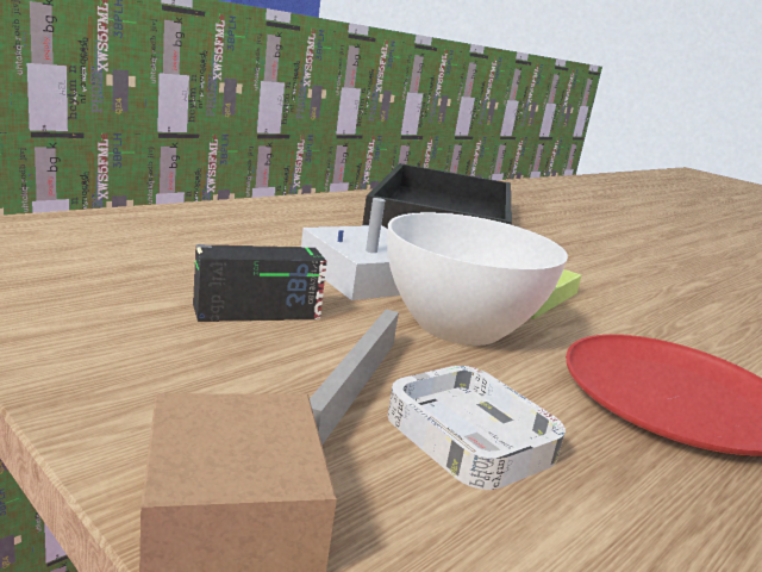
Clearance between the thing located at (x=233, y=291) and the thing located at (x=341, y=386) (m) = 0.046
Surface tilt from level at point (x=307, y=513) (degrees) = 90
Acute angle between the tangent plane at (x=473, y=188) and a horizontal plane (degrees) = 90
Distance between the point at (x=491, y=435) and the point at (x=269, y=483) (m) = 0.137
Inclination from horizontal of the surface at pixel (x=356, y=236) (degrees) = 0
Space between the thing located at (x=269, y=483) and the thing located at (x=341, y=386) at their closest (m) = 0.008
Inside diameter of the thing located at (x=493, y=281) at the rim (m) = 0.115
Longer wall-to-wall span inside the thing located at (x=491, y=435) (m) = 0.064
